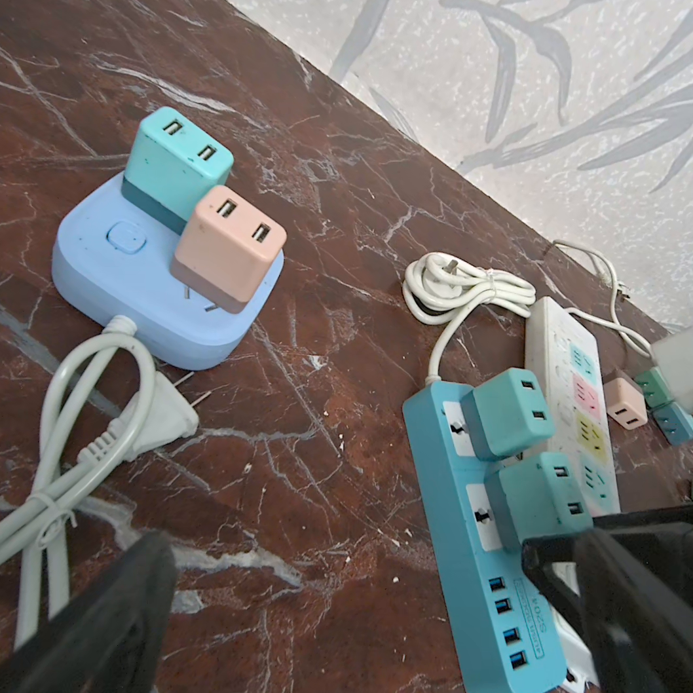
> After mirroring the image left-to-right, on which side of the gripper, left or right, would the teal plug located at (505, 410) sit?
left
> Between the teal plug and the image centre, which has the larger pixel x-coordinate, the centre or the object?
the object
